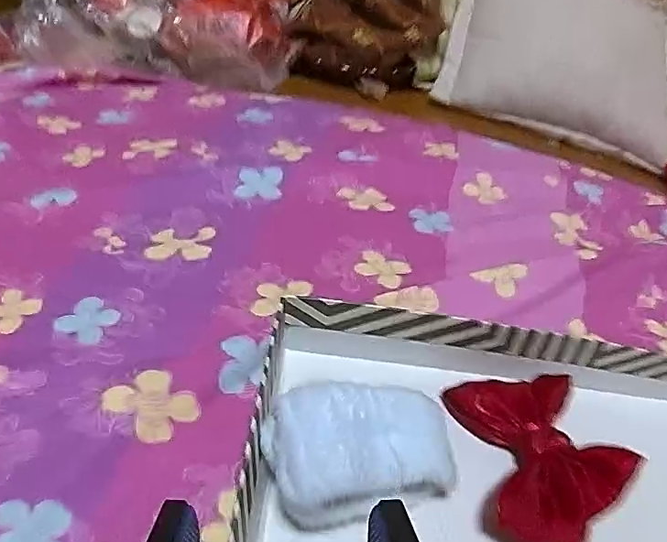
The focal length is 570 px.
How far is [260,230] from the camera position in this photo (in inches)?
15.68

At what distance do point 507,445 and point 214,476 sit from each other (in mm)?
143

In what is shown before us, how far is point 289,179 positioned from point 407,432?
0.288 meters

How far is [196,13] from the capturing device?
731 mm

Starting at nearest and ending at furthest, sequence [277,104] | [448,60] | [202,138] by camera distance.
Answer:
[202,138]
[277,104]
[448,60]

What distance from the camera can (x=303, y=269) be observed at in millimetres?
368

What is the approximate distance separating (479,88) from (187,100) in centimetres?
42.2

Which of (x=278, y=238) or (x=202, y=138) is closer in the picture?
(x=278, y=238)

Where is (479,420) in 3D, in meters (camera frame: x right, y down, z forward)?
(0.074, 0.072, 0.266)

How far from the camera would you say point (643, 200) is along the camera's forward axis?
1.858 ft

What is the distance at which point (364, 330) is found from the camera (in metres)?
0.290

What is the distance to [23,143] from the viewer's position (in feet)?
1.546

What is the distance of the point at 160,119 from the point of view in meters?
0.548

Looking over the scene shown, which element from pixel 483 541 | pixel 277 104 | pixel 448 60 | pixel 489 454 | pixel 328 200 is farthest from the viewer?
pixel 448 60

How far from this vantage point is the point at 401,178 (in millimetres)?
494

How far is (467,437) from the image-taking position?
269mm

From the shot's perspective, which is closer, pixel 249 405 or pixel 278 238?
pixel 249 405

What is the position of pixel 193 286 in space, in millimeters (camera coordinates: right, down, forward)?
(-85, 8, 339)

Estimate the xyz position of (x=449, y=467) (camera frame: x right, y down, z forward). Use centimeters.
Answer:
(5.0, 8.1, 22.3)

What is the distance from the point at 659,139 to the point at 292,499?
82.5 cm

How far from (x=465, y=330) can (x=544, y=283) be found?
120 millimetres

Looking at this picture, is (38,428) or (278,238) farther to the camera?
(278,238)

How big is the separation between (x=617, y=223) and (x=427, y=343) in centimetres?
30.7
